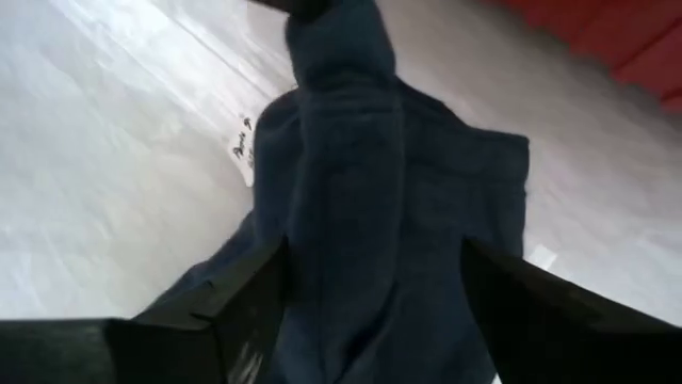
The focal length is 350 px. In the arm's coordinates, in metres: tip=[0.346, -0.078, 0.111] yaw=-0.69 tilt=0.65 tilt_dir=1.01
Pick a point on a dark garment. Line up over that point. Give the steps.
Dark garment: at (412, 164)
Going straight down, the gripper lands at: (376, 273)
Error right in the picture ~ 0.024 m
Error up in the picture ~ 0.067 m
Picture right, in the arm's axes = (cos(yaw), sin(yaw)) = (cos(-0.69), sin(-0.69)) = (0.771, -0.637)
Picture up, in the arm's axes = (-sin(yaw), cos(yaw)) = (0.637, 0.771)
Move = error right * picture right + error up * picture up = 0.024 * (0.771, -0.637) + 0.067 * (0.637, 0.771) = (0.061, 0.036) m
Target = tip + move = (0.346, -0.078) + (0.061, 0.036) = (0.407, -0.042) m
Distance to move = sqrt(0.061**2 + 0.036**2) = 0.071 m
Lined up already (within 0.02 m)? 0.071 >= 0.02, so no
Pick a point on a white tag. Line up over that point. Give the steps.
White tag: at (240, 144)
Going straight down, the gripper lands at: (376, 273)
Error right in the picture ~ -0.093 m
Error up in the picture ~ 0.087 m
Picture right, in the arm's axes = (cos(yaw), sin(yaw)) = (cos(-0.69), sin(-0.69)) = (0.771, -0.637)
Picture up, in the arm's axes = (-sin(yaw), cos(yaw)) = (0.637, 0.771)
Move = error right * picture right + error up * picture up = -0.093 * (0.771, -0.637) + 0.087 * (0.637, 0.771) = (-0.016, 0.126) m
Target = tip + move = (0.346, -0.078) + (-0.016, 0.126) = (0.330, 0.048) m
Distance to move = sqrt((-0.016)**2 + 0.126**2) = 0.127 m
Lined up already (within 0.02 m)? 0.127 >= 0.02, so no
